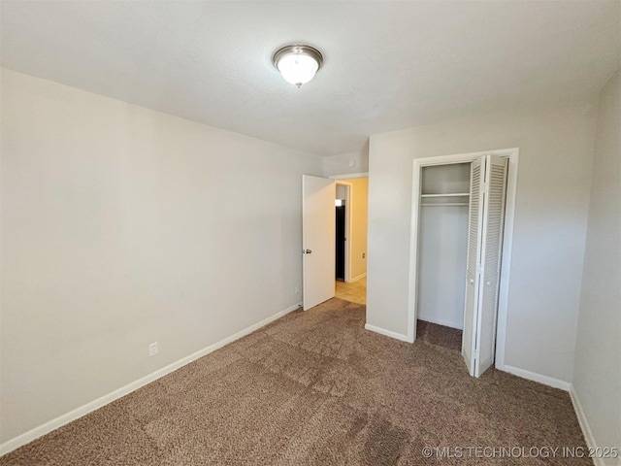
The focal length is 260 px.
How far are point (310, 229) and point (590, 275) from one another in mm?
2976

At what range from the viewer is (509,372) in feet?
8.13

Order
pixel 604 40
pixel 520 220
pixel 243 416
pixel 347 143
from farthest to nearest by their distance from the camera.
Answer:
pixel 347 143 > pixel 520 220 > pixel 243 416 > pixel 604 40

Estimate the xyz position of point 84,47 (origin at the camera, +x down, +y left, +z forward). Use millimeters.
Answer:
(-1032, 1253, 1428)

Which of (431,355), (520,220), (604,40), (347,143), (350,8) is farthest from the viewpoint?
(347,143)

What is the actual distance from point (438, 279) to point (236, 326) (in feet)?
9.10

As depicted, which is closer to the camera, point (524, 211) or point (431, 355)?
point (524, 211)

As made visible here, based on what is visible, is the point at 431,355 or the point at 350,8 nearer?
the point at 350,8

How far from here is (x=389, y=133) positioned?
2998 mm

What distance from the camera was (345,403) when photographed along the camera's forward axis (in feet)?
6.93

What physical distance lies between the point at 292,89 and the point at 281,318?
2.93m

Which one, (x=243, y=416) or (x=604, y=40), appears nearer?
(x=604, y=40)

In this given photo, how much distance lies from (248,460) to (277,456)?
0.60 feet

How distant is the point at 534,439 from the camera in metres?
1.77

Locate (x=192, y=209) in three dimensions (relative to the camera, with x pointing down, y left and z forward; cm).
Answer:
(-25, 122, 266)

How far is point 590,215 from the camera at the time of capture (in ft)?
6.70

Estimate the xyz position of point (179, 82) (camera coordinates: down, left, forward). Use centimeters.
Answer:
(-106, 92, 180)

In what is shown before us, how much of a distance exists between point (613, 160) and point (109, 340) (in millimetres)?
3949

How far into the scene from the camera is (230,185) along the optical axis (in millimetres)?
3006

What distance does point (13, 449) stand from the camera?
5.63 ft

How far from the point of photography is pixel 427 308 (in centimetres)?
371

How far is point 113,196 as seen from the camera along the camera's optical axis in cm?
211

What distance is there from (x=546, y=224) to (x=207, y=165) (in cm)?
328
